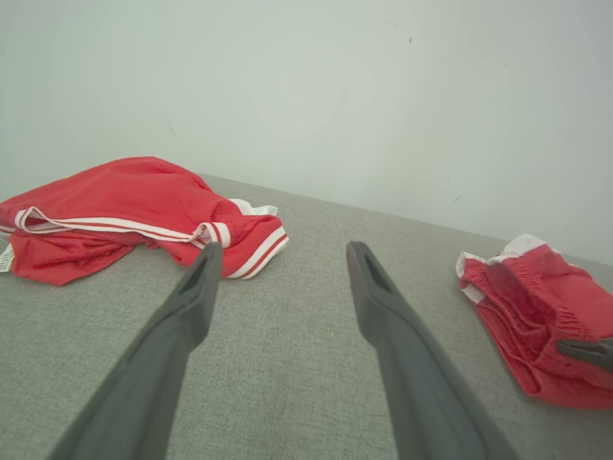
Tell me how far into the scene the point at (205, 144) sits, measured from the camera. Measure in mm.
Approx. 606 mm.
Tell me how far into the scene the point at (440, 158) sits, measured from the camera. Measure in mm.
Approx. 599 mm.
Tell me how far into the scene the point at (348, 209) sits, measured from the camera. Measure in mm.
Approx. 461 mm.
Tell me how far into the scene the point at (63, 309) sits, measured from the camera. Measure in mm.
Approx. 208 mm.
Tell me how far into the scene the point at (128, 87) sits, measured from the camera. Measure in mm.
Approx. 564 mm.
